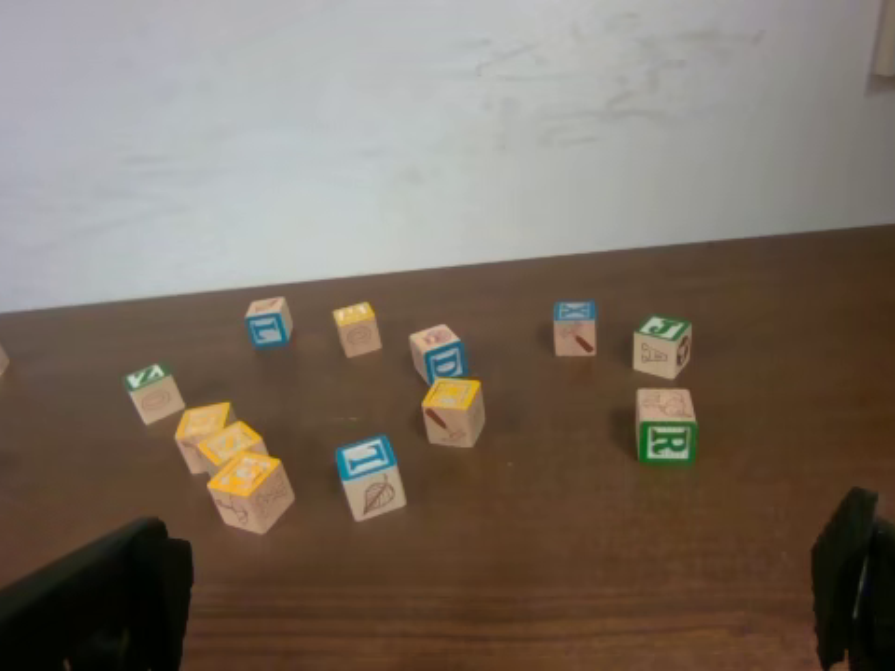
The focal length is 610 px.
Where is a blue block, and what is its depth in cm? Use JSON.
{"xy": [364, 466], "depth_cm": 32.8}
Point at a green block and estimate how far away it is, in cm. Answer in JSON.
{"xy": [666, 442], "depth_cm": 33.6}
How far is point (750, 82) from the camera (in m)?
0.54
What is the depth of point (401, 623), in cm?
27.6
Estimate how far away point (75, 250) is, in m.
0.64
